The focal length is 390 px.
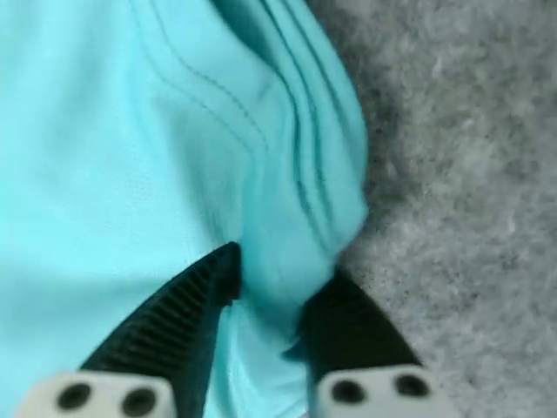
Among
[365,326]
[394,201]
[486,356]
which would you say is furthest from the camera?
[486,356]

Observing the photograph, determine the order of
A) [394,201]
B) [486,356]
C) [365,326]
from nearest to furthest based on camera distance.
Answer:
1. [365,326]
2. [394,201]
3. [486,356]

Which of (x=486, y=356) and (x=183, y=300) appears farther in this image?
(x=486, y=356)

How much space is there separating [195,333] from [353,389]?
0.04m

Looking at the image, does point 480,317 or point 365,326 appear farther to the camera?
point 480,317

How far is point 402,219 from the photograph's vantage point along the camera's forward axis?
11.6 centimetres

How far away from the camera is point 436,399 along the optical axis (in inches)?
2.94

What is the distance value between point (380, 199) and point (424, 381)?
5.1 cm

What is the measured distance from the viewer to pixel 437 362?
0.14 m

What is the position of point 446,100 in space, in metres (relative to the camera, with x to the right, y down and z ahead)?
(0.044, -0.026, 0.101)

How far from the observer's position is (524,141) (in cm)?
10.4

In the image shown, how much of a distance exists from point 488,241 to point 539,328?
0.04m

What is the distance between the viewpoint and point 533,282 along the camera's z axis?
0.12 meters

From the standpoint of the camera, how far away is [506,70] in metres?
0.10

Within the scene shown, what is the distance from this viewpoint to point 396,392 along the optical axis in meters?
0.08

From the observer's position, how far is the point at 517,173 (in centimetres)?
10.8

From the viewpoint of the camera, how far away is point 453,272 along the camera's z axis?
122 mm

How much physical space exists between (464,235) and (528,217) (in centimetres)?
1.8

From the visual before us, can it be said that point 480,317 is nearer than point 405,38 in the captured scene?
No

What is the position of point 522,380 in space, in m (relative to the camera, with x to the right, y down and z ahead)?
(0.089, 0.063, 0.140)

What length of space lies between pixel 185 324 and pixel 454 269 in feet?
0.27

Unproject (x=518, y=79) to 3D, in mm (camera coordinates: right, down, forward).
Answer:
(60, -30, 97)

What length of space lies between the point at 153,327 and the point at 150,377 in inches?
0.58
